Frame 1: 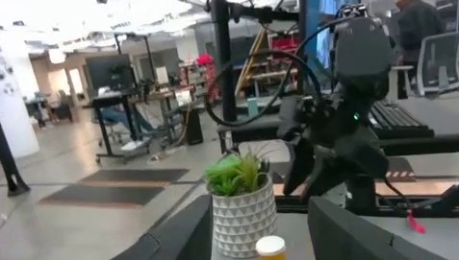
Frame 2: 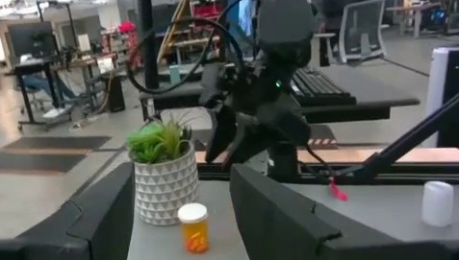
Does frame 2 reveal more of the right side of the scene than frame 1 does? Yes.
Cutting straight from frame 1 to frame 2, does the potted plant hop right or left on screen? Left.
